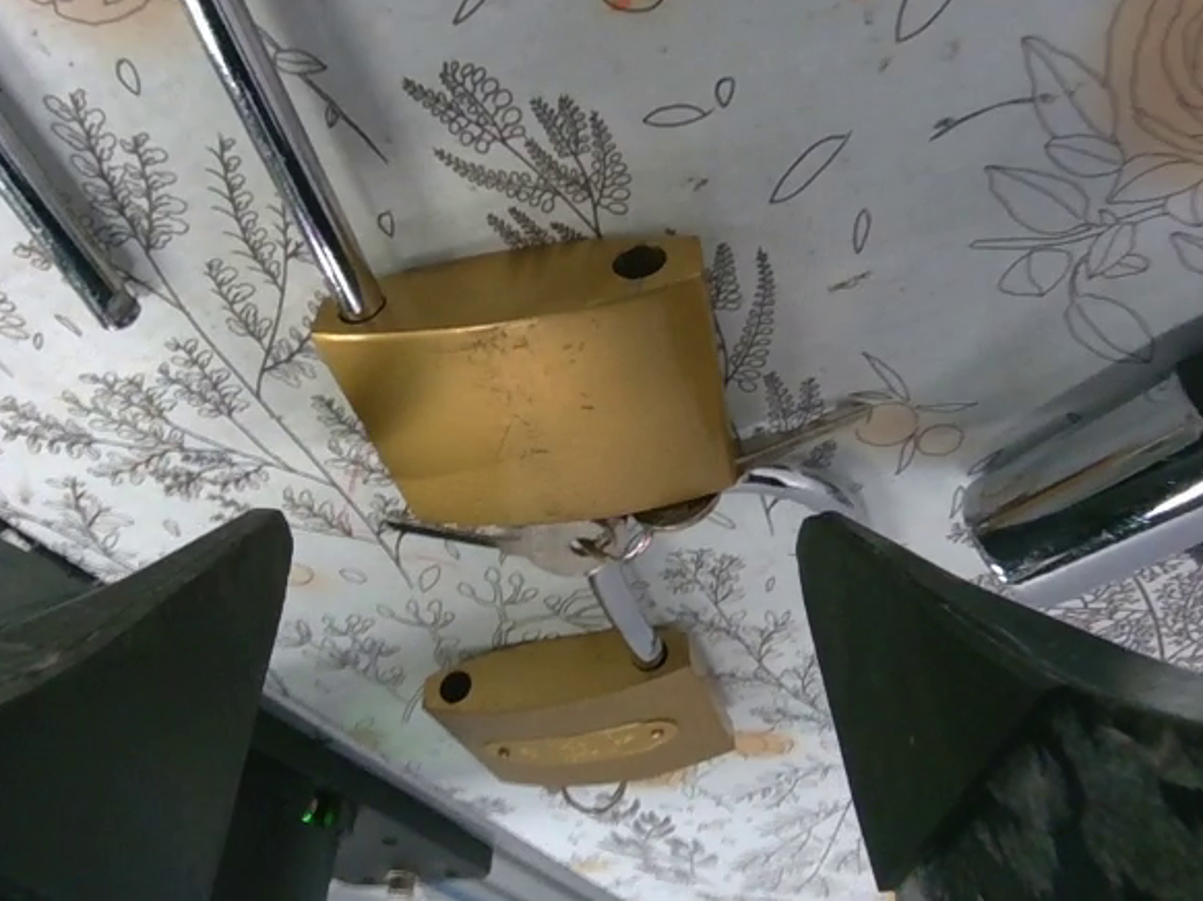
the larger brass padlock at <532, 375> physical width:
6 centimetres.
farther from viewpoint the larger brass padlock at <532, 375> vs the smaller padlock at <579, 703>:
The smaller padlock.
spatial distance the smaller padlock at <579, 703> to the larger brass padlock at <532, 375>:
11 centimetres.
